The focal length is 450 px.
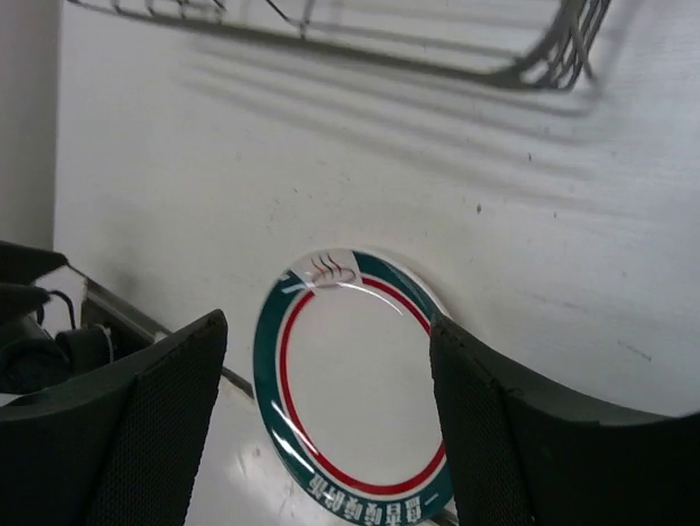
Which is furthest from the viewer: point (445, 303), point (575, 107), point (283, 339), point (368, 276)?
point (283, 339)

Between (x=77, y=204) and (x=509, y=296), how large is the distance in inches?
25.05

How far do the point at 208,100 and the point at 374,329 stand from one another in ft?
0.93

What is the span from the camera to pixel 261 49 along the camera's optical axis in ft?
1.26

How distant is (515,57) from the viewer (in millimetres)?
252

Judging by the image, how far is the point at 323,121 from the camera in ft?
1.12

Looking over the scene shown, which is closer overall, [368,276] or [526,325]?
[526,325]

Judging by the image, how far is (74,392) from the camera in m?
0.08

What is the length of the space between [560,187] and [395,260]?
0.11m

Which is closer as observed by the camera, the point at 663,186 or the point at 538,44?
the point at 663,186

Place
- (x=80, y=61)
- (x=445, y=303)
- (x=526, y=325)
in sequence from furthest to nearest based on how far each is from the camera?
(x=80, y=61) → (x=445, y=303) → (x=526, y=325)

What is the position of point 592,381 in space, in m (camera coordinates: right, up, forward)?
(0.130, -0.063, 0.235)

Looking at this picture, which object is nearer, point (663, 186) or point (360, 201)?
point (663, 186)

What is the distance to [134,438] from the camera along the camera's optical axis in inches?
3.27

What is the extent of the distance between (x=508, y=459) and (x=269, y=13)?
1.305ft

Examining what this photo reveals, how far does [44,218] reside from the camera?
76.7 centimetres

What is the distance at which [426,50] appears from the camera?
287 mm

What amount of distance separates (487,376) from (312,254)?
25.6 cm

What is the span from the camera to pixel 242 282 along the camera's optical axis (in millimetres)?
412

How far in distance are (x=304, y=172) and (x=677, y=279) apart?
255 millimetres

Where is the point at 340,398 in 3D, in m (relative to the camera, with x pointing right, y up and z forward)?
(-0.008, -0.105, 0.342)

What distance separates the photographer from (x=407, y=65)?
29.5 cm

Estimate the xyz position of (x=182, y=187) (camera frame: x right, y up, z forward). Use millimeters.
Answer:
(-176, 79, 467)
